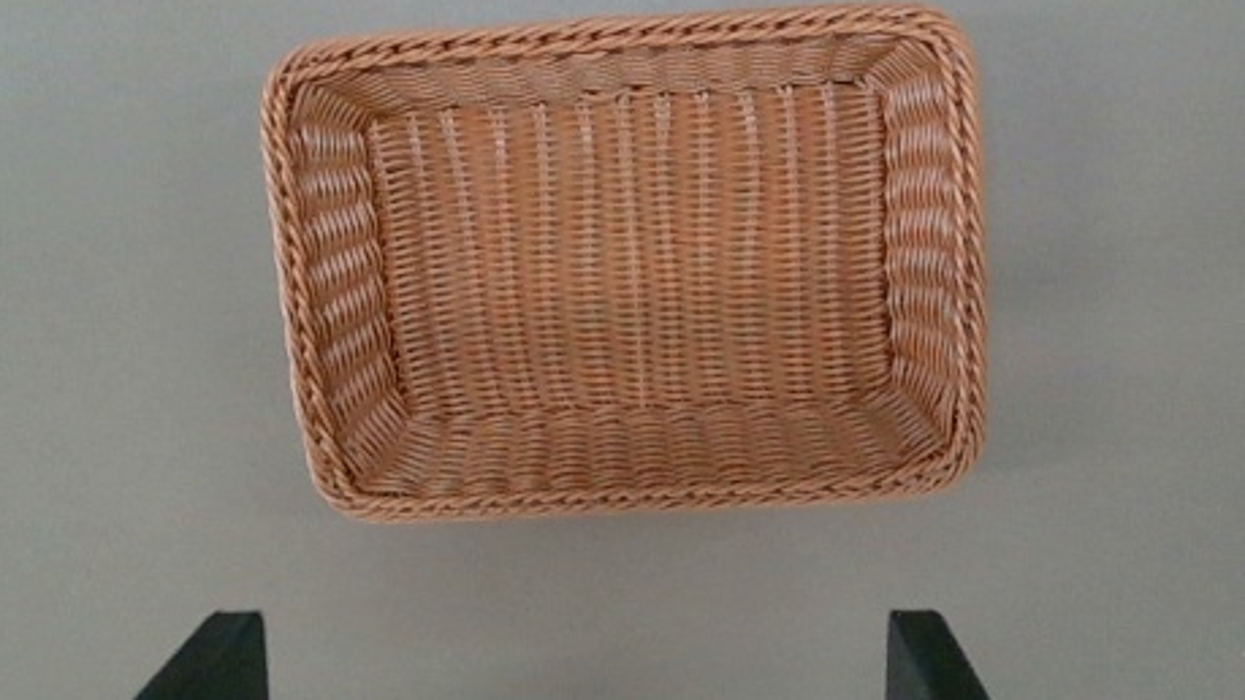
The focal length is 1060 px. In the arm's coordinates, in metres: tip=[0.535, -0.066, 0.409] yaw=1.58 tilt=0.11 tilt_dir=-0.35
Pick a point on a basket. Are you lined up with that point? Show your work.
Basket: at (617, 264)
Where the gripper would land: (656, 209)
Gap right in the picture ≈ -0.021 m
Gap up in the picture ≈ -0.030 m
Picture right, in the arm's axes = (cos(yaw), sin(yaw)) = (cos(1.58), sin(1.58)) = (-0.009, 1.000)
Picture up, in the arm's axes = (-sin(yaw), cos(yaw)) = (-1.000, -0.009)
Move = gap right × picture right + gap up × picture up = -0.021 × (-0.009, 1.000) + (-0.030) × (-1.000, -0.009) = (0.030, -0.021) m
New position = tip + move = (0.535, -0.066) + (0.030, -0.021) = (0.565, -0.087) m
Length of the move = √(0.030² + (-0.021)²) = 0.037 m
Lined up (within 0.02 m)? 0.037 ≥ 0.02, so no
